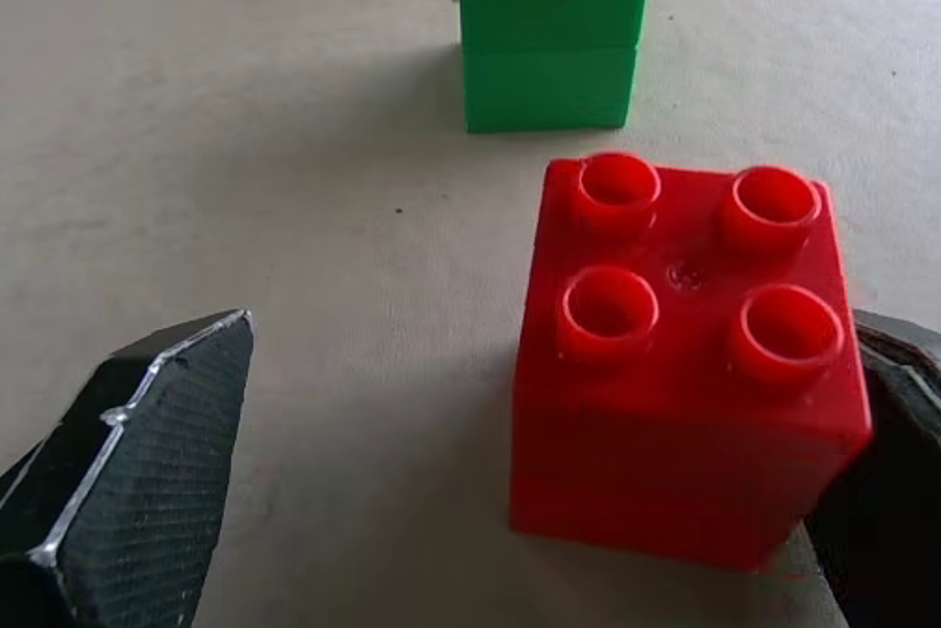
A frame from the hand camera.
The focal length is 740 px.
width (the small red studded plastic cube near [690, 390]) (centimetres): 3.3
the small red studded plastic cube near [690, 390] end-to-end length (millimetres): 47
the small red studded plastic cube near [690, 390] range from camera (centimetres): 7.0
